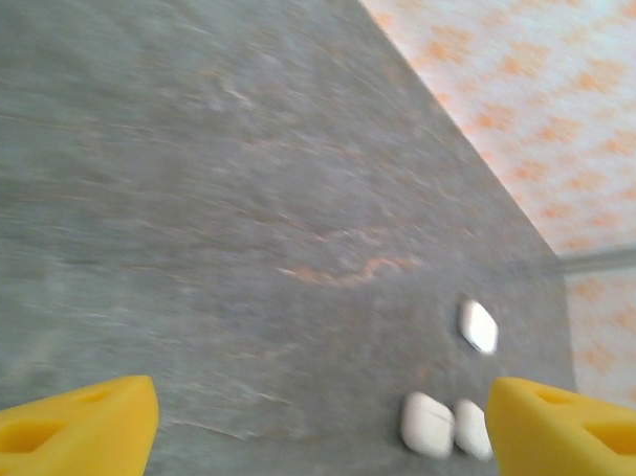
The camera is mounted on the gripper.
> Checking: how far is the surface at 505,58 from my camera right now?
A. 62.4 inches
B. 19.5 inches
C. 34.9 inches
B.
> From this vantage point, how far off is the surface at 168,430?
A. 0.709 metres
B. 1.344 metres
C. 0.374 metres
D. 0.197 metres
D.
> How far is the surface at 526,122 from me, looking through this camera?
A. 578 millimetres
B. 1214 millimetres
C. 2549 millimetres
A.
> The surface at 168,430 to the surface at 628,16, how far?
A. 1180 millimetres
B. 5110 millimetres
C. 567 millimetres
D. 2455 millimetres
C.
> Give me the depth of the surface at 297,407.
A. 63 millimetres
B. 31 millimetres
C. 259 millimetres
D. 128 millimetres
C.
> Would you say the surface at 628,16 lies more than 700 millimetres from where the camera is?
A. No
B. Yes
A.
